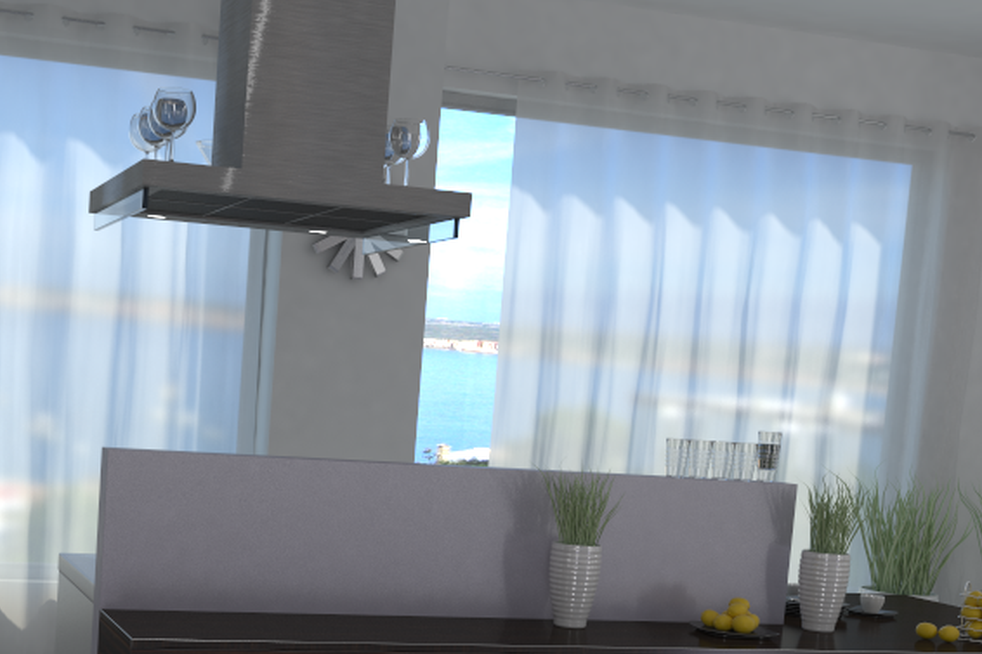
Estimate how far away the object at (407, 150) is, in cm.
465.1
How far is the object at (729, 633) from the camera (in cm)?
460.5
